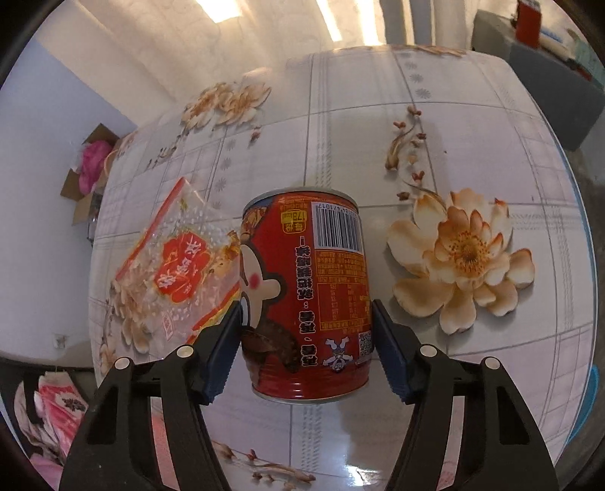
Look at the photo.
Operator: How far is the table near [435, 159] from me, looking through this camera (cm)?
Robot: 14.7 cm
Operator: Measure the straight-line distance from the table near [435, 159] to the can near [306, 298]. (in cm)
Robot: 14.0 cm
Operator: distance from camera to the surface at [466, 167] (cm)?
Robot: 13.8 cm
